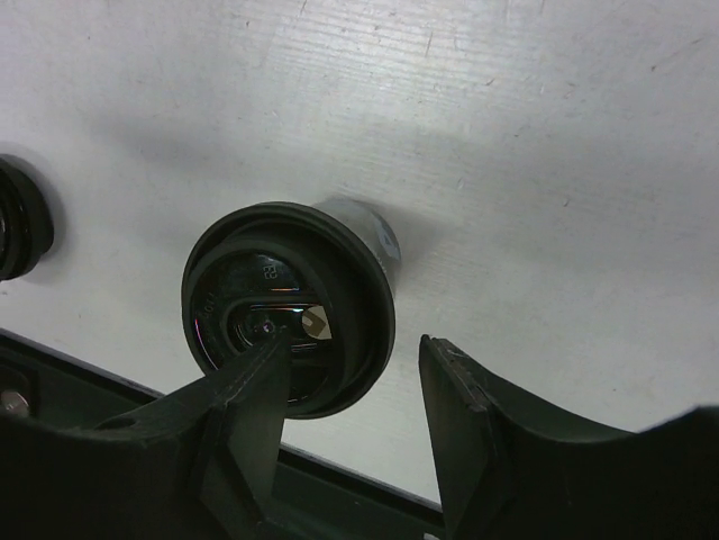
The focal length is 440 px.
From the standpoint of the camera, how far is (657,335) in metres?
0.235

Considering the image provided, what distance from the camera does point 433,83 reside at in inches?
8.82

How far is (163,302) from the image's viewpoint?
1.035 ft

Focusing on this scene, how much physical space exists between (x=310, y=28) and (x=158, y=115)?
0.109 metres

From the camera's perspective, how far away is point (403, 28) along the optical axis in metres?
0.219

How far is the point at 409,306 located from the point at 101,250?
0.733ft

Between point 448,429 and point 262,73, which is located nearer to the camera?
point 448,429

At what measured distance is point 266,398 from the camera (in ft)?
0.347

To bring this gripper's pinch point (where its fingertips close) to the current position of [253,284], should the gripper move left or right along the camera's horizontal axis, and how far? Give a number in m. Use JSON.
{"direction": "left", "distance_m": 0.034}

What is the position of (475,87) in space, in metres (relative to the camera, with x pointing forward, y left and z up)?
(0.219, -0.059, 0.090)

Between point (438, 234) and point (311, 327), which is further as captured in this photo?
point (438, 234)

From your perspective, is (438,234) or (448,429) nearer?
(448,429)

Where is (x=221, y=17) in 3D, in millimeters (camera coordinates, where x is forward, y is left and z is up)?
(240, 74, 137)

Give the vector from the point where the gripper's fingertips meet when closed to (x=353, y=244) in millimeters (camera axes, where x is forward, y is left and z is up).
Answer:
(6, -2, 27)

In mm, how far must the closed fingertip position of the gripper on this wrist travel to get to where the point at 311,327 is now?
16

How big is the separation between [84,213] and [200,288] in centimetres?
20.3

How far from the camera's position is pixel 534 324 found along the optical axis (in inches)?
9.88

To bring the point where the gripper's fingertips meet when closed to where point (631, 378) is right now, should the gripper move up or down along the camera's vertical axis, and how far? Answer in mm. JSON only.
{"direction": "down", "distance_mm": 43}

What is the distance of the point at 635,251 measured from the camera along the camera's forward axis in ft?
0.737

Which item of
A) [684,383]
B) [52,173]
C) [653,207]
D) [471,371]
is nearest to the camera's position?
[471,371]

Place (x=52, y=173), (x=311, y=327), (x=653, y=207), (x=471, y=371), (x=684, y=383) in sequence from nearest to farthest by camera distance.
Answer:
1. (x=471, y=371)
2. (x=311, y=327)
3. (x=653, y=207)
4. (x=684, y=383)
5. (x=52, y=173)

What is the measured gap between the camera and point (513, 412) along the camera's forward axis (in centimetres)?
7.7

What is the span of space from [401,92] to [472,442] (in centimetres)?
19.2

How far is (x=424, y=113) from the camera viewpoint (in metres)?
0.230

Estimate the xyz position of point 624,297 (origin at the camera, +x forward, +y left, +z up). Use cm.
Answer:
(23.3, -14.2, -1.5)

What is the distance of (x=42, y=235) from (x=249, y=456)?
296 millimetres

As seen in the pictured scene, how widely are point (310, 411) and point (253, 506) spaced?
7.8 centimetres
